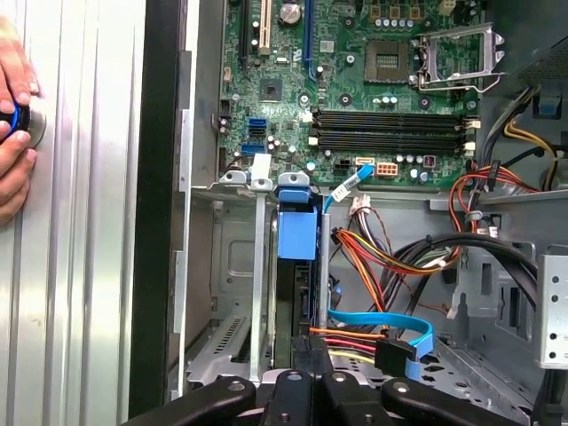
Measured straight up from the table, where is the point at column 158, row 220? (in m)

roughly 0.17 m

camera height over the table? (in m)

roughly 0.35 m

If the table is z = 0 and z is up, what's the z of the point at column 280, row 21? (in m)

roughly 0.02 m

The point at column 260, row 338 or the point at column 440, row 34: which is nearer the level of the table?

the point at column 440, row 34

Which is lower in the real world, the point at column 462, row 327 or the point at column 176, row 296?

the point at column 462, row 327

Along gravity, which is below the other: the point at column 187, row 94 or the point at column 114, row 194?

the point at column 114, row 194

